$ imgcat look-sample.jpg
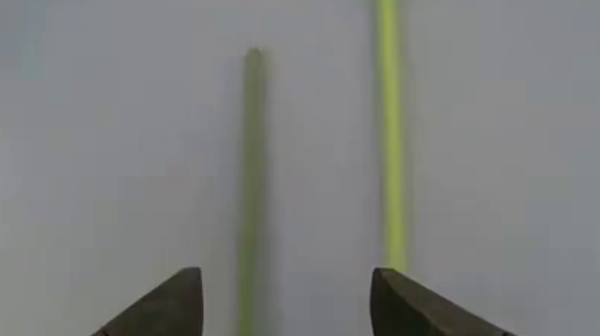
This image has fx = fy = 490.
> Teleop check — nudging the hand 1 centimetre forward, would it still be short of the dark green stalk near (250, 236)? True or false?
true
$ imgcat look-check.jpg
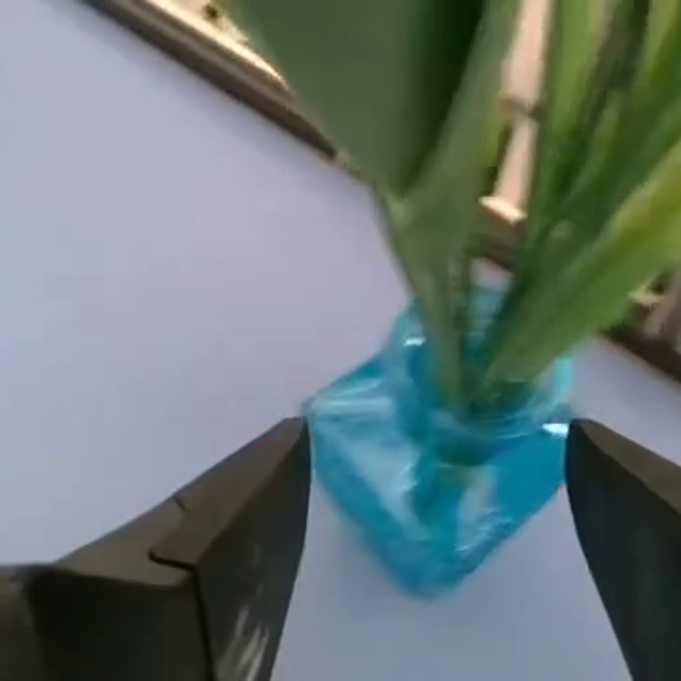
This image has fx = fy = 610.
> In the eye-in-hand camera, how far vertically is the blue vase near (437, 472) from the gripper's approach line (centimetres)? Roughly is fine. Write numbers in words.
down: four centimetres
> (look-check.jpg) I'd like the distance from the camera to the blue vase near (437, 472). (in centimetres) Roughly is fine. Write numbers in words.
seventeen centimetres
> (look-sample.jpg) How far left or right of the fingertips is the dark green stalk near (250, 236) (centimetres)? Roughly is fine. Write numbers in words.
left: one centimetre
